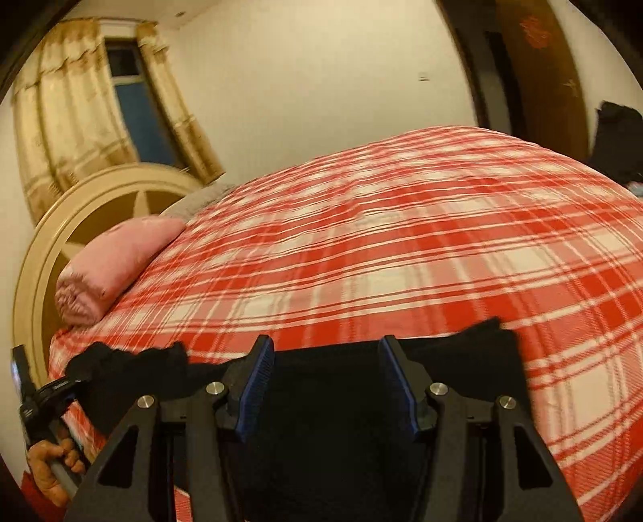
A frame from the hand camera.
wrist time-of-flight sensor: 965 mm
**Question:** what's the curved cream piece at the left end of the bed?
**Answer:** headboard

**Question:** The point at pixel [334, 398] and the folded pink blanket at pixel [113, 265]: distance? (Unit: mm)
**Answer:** 785 millimeters

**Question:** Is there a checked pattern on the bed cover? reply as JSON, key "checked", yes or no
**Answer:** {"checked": "yes"}

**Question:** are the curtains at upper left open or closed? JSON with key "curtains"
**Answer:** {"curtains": "open"}

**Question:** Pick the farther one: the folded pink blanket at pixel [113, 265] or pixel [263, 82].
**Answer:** Pixel [263, 82]

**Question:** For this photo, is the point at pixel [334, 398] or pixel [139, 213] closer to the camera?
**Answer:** The point at pixel [334, 398]

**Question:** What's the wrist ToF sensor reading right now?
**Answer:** 965 mm

